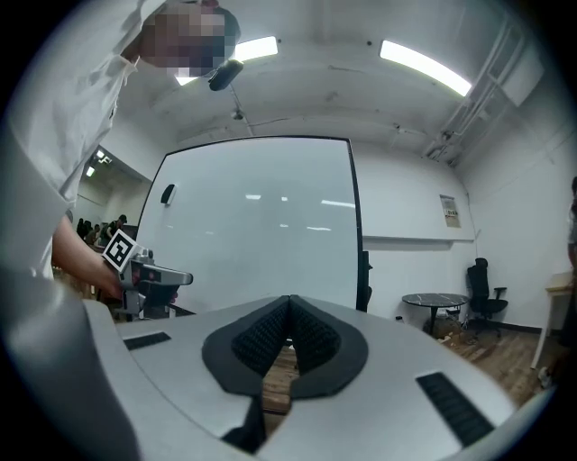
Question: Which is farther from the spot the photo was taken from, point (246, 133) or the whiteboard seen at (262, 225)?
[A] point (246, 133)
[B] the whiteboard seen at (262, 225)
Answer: A

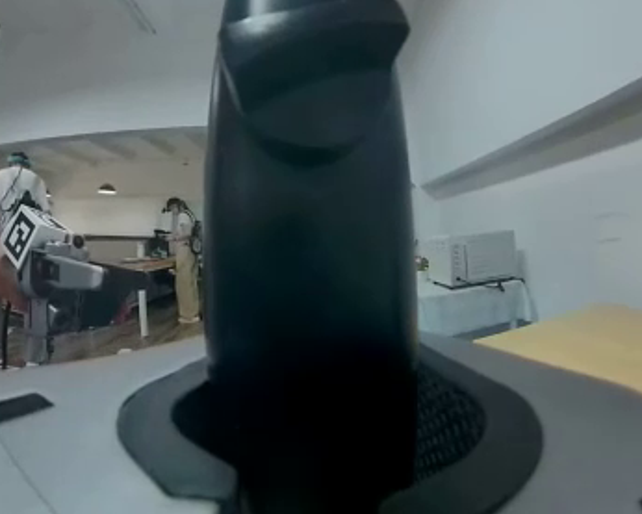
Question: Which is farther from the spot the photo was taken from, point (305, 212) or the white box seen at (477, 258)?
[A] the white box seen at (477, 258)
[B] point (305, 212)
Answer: A

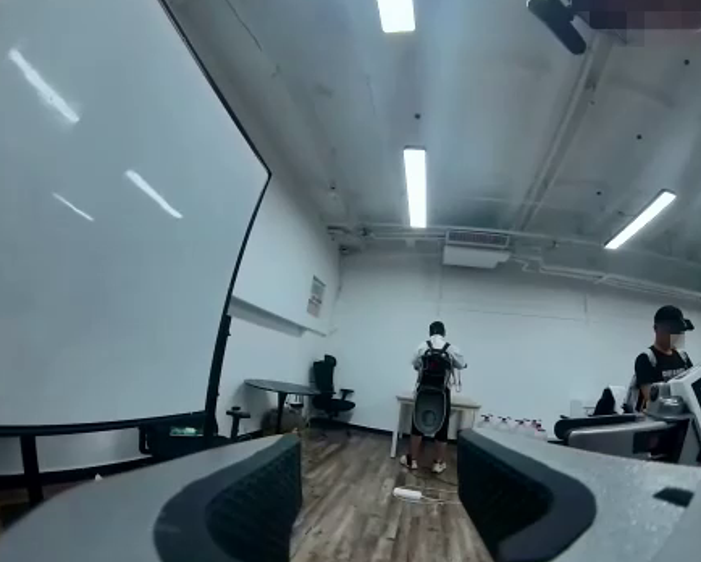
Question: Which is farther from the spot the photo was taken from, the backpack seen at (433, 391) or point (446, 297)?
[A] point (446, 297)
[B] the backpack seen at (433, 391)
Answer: A

